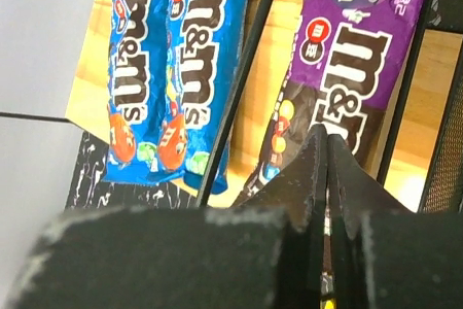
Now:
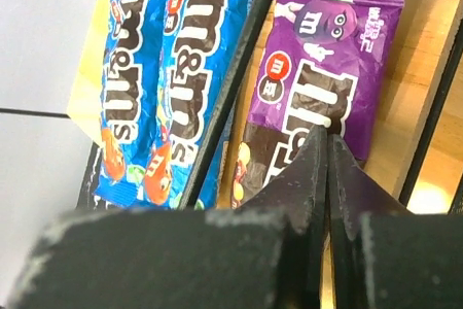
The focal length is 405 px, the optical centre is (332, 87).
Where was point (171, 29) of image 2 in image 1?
[177, 14]
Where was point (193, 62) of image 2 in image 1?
[202, 37]
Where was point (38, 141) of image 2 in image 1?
[17, 168]
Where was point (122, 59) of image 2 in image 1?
[131, 47]
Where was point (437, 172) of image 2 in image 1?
[418, 143]
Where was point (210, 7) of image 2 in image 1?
out of view
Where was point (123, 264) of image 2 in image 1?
on the gripper
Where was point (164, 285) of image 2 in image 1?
on the gripper
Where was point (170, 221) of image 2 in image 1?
on the gripper
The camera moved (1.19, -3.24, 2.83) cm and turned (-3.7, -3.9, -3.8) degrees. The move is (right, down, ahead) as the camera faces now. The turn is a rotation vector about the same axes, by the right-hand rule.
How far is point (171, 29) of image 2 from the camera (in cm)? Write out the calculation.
In image 1: (177, 14)
Lens distortion: small
Without the rotation = (177, 14) rotated by (3.7, 3.9, 3.8) degrees = (212, -21)
Parallax in y = -21 − 29 = -50 px
Pixels from centre = -21 − 87 = -108 px
Depth = (focal length × move down − pixels from centre × move ahead) ÷ parallax = (405 × (-3.24) − (-108) × 2.83) ÷ (-50) = (-1312.2 − (-305.64)) ÷ (-50) = -1006.56 ÷ (-50) = 20.1 cm
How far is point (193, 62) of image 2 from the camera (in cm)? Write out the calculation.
In image 1: (202, 37)
Lens distortion: small
Without the rotation = (202, 37) rotated by (3.7, 3.9, 3.8) degrees = (235, 4)
Parallax in y = 4 − 62 = -58 px
Pixels from centre = 4 − 87 = -83 px
Depth = (focal length × move down − pixels from centre × move ahead) ÷ parallax = (405 × (-3.24) − (-83) × 2.83) ÷ (-58) = (-1312.2 − (-234.89)) ÷ (-58) = -1077.31 ÷ (-58) = 18.6 cm
